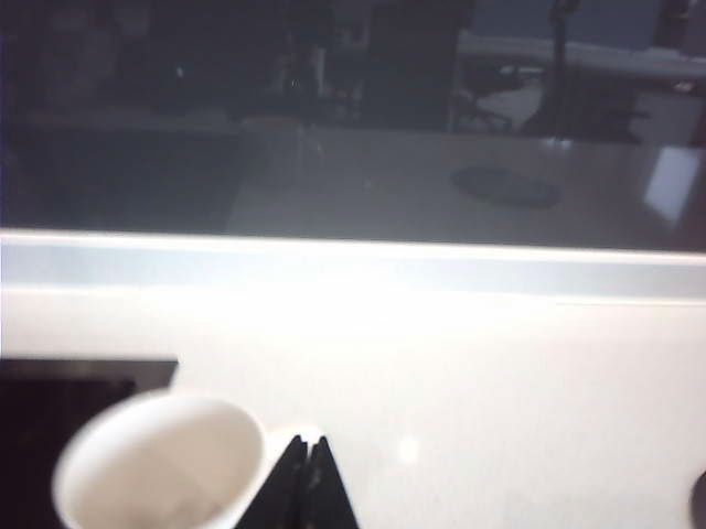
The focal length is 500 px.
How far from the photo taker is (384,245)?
0.507 metres

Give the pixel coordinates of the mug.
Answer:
(160, 464)

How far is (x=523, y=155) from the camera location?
49.4 cm

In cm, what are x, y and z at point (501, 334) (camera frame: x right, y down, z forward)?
(13.4, 6.7, 47.3)

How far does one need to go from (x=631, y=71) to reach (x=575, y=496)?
37.6cm

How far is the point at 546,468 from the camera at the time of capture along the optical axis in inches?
13.27

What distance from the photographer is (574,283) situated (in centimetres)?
55.1

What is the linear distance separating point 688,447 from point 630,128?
0.977ft

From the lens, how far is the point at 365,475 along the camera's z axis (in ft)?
1.054

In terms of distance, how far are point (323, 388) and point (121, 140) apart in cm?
28.0

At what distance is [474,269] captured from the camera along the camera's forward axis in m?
0.529

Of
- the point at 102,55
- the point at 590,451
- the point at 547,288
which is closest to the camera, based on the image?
the point at 590,451

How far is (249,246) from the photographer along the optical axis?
0.485 meters

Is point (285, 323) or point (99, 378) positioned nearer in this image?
point (99, 378)

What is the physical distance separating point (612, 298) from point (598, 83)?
0.228 meters

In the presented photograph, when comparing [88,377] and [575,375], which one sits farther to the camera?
[575,375]

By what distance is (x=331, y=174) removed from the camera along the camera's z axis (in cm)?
47.9

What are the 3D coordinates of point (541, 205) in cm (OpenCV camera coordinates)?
(18.8, -6.0, 52.2)
